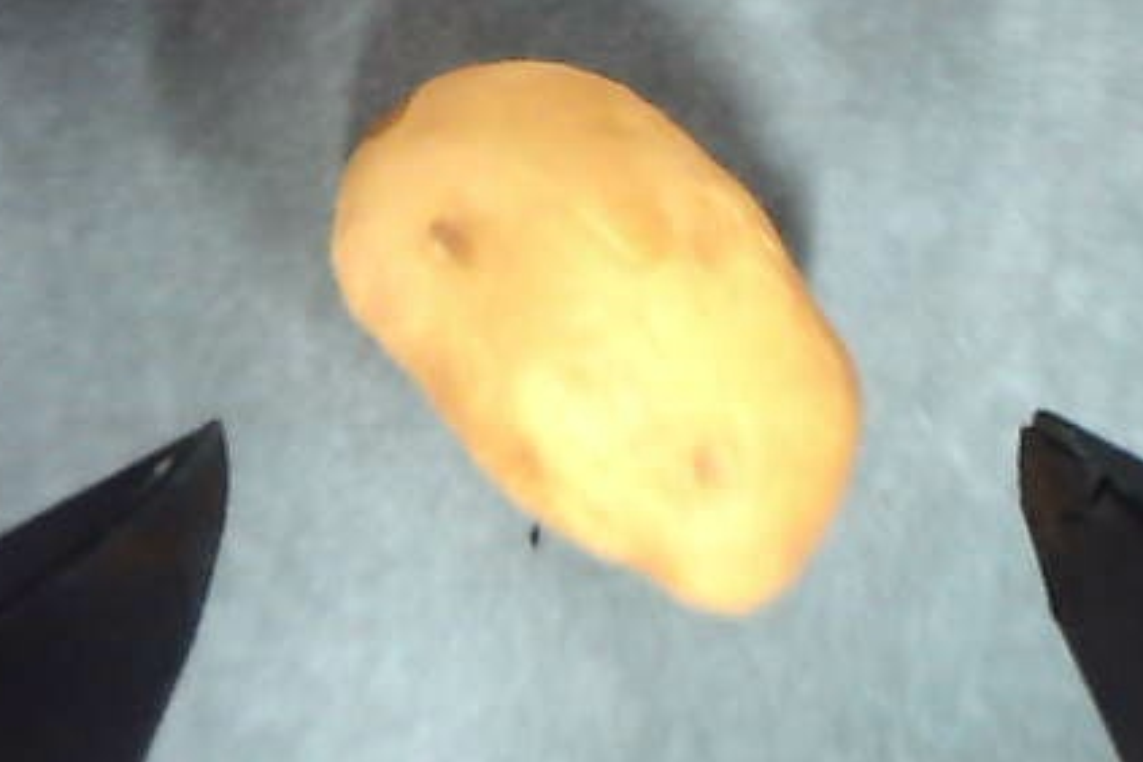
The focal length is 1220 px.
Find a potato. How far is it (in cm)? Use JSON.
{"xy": [598, 309], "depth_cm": 16.5}
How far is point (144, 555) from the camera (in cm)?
11.1
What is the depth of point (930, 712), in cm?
25.0
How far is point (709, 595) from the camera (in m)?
0.18
